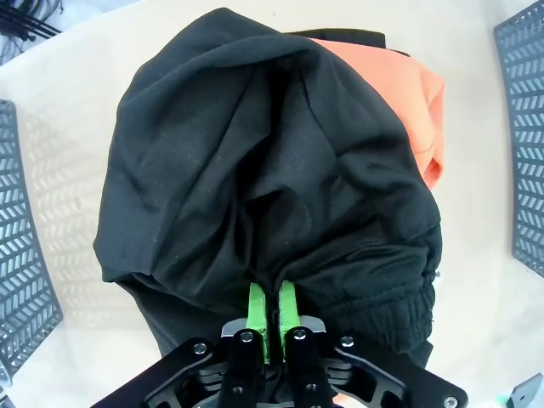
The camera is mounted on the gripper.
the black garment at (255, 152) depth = 0.120m
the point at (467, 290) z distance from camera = 0.292m
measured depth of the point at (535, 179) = 0.229m
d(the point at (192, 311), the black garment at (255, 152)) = 0.080m
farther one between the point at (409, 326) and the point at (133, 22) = the point at (133, 22)
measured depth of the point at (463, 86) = 0.250m
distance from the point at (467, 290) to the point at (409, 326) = 0.234m
